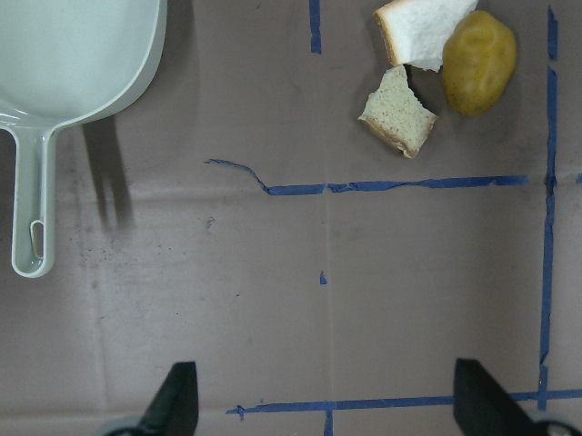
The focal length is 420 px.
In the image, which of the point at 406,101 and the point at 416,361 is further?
the point at 416,361

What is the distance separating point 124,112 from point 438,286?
374mm

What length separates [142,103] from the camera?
0.428 metres

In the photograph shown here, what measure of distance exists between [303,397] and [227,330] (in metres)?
0.113

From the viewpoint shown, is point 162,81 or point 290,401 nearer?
point 162,81

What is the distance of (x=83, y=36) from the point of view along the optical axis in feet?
1.369

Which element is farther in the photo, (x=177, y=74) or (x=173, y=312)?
(x=173, y=312)

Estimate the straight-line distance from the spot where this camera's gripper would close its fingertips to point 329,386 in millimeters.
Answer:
332

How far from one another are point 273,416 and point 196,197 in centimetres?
25.6

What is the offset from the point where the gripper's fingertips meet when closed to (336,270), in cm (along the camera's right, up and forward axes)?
(3.5, 0.2, 28.9)

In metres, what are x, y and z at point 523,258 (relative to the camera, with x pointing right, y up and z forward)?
(0.245, -0.043, 0.449)

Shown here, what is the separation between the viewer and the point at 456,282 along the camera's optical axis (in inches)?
17.78

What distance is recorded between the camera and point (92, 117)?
1.240ft

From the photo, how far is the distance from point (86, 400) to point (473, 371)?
463 mm

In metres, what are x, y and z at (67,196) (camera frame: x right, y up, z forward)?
(-0.234, 0.022, 0.438)

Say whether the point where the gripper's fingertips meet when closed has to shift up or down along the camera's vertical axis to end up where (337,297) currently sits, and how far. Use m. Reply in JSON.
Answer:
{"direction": "down", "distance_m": 0.028}

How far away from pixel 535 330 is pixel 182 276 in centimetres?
38.6

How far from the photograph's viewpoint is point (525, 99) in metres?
0.429

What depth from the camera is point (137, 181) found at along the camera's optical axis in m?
0.436

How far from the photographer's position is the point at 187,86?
42.5cm

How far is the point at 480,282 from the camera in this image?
0.452 metres

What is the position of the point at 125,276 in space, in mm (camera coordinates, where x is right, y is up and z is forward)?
(-177, -62, 449)

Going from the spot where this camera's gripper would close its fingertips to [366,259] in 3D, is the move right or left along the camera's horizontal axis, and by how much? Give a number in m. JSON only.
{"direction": "right", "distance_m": 0.066}

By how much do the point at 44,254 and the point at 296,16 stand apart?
1.042 ft

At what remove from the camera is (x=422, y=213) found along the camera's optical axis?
443mm
